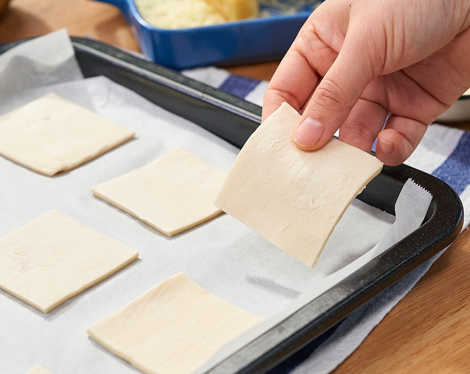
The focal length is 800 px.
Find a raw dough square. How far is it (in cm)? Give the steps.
Location: (293, 186)
Opposite edges: (220, 191), (379, 171)
Apparent size = √((379 - 220)² + (191 - 171)²) = 160 px
True size ≈ 9.3 cm
Depth = focal length × true size / apparent size = 800 × 9.3 / 160 = 46.5 cm
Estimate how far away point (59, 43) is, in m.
0.67
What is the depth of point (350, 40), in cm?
46.0
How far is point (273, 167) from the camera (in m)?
0.46
